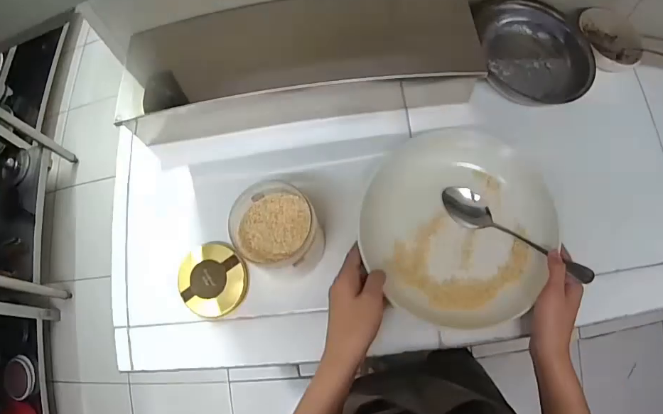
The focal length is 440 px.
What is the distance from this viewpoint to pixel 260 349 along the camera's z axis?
49.2 centimetres

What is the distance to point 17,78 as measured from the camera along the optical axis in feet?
5.367

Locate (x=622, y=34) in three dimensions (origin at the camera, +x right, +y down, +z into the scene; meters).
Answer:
(0.456, -0.295, 0.546)

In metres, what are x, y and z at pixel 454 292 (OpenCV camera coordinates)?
(0.140, 0.096, 0.475)

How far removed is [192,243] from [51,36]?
1.844 m

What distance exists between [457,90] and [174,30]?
402 mm

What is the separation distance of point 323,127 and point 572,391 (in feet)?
1.411

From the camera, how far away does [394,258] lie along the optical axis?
49.2cm

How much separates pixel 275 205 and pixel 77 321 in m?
1.426

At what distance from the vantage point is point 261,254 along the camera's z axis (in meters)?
0.453

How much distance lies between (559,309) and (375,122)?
1.053 ft

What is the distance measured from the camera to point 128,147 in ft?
1.931

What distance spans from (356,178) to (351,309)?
183 millimetres

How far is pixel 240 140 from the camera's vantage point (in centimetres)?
56.1

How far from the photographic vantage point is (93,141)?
1641 mm

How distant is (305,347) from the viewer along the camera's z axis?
0.494m

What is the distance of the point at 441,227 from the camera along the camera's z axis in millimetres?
501

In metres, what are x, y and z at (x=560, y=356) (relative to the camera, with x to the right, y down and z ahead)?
(0.233, 0.150, 0.381)
